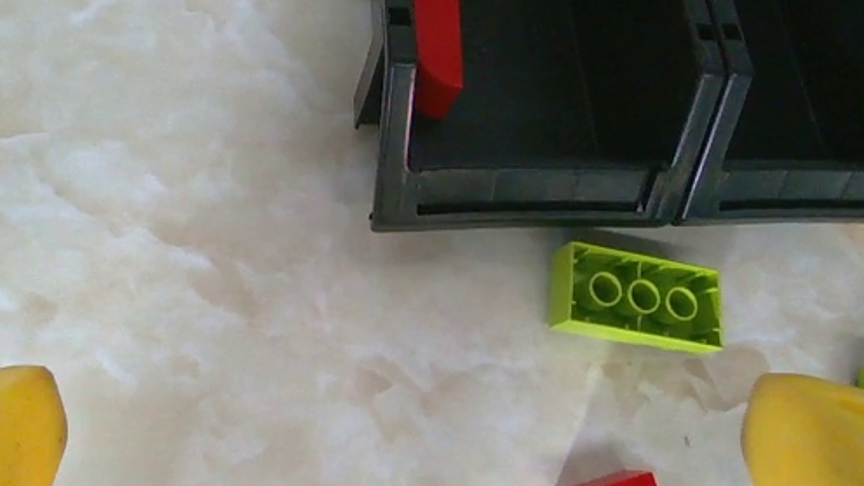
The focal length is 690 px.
**If this image were projected onto a thin translucent screen, which side of the lime green lego seen at (621, 297) would the red lego seen at (434, 0) seem to be on, right or left, to someone standing beside the projector?
1: left 2: right**
1: left

**In a horizontally flipped copy of this photo, which side would the red lego seen at (434, 0) be on compared with the lime green lego seen at (621, 297), right or left?
1: right 2: left**
1: right

